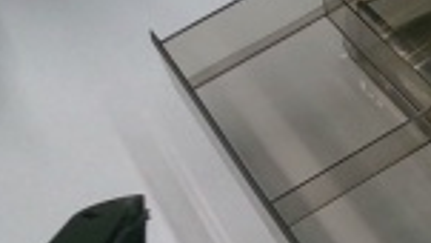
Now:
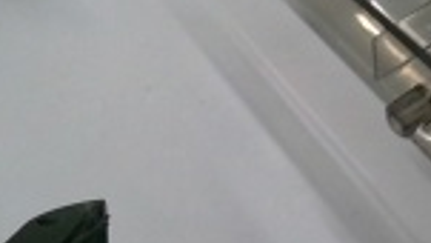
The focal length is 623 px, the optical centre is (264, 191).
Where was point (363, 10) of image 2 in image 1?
[250, 181]
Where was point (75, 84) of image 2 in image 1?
[23, 203]
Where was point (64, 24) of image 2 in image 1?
[21, 142]
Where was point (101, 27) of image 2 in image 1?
[53, 147]
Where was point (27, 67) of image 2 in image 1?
out of view
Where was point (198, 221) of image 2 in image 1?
out of view
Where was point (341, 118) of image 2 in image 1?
out of view
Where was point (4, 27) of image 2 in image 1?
out of view
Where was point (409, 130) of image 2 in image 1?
out of view
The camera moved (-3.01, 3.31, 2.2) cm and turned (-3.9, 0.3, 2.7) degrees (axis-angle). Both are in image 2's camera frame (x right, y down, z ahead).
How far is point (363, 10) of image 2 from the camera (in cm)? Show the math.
Match in image 1: (250, 181)
Lens distortion: small
Corrected for the turn = (250, 181) rotated by (3.9, -0.3, -2.7) degrees = (245, 139)
Shift in y = 139 − 10 = 129 px
Pixels from centre = 139 − 191 = -52 px
Depth = (focal length × move down − pixels from centre × move ahead) / shift = (623 × 3.31 − (-52) × 2.2) / 129 = (2062.13 − (-114.4)) / 129 = 2176.53 / 129 = 16.9 cm
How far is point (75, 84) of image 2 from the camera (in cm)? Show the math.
Match in image 1: (23, 203)
Lens distortion: small
Corrected for the turn = (23, 203) rotated by (3.9, -0.3, -2.7) degrees = (19, 172)
Shift in y = 172 − 84 = 88 px
Pixels from centre = 172 − 191 = -19 px
Depth = (focal length × move down − pixels from centre × move ahead) / shift = (623 × 3.31 − (-19) × 2.2) / 88 = (2062.13 − (-41.8)) / 88 = 2103.93 / 88 = 23.9 cm
